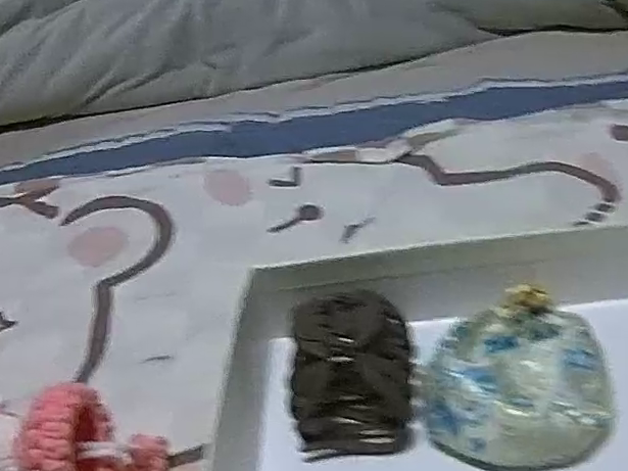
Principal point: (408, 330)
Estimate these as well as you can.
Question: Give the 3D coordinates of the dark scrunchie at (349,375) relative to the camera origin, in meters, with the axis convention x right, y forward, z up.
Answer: [-0.027, 0.347, -0.020]

